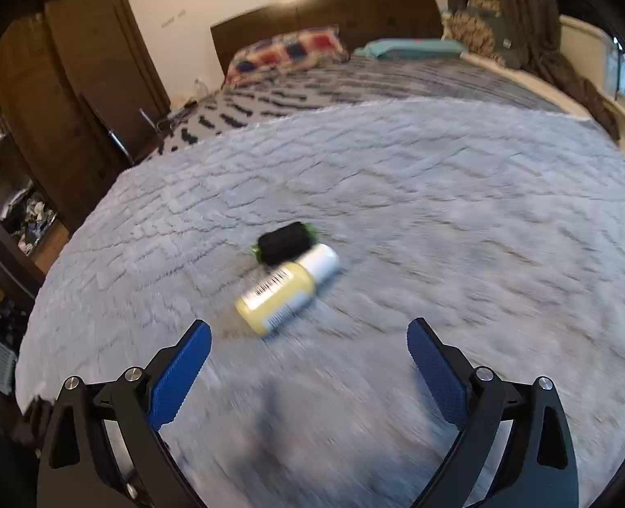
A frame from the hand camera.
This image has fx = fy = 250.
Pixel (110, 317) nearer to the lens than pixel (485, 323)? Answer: No.
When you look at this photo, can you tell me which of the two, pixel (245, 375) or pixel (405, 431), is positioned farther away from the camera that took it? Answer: The farther one is pixel (245, 375).
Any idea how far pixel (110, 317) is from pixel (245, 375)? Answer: Close to 7.7 inches.
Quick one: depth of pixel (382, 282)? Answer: Pixel (382, 282) sits about 7.1 inches away.
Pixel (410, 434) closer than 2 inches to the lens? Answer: No.
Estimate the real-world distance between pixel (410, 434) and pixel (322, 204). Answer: Estimated: 8.6 inches.
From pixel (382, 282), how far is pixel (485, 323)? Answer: The distance is about 3.3 inches.
